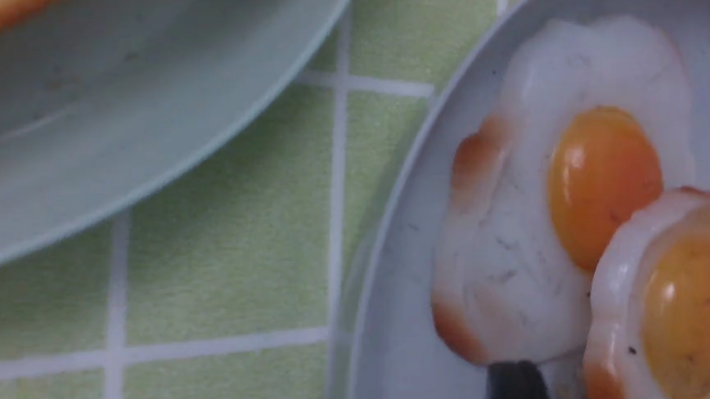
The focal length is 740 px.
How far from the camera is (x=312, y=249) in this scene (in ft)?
0.504

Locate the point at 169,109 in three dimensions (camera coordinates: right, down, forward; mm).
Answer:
(-32, -15, 130)

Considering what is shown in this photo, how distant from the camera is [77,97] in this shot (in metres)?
0.125

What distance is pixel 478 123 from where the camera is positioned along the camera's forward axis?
0.559 feet

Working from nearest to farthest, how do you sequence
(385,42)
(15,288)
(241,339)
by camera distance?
(15,288) → (241,339) → (385,42)

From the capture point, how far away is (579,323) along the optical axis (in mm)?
178

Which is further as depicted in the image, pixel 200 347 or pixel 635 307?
pixel 635 307

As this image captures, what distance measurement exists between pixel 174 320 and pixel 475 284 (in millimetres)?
65

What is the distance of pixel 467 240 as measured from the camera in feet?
0.531

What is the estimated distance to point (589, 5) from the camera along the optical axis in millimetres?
185

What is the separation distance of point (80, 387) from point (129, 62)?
0.056m

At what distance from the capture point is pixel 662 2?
0.195 metres

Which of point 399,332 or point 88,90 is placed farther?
point 399,332

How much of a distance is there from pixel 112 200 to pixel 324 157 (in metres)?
0.051

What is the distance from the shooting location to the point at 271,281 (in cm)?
14.8

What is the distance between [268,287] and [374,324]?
0.022 meters

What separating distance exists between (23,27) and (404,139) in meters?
0.079

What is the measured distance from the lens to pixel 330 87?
0.157 metres

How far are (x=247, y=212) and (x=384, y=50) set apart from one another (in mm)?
49

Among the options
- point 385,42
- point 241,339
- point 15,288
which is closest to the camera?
point 15,288

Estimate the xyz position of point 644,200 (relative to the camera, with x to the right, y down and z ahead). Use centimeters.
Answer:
(7.0, 0.0, 17.8)

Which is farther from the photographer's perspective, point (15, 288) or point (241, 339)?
point (241, 339)

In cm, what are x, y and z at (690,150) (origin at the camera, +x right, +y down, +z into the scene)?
(9.5, -1.4, 20.8)
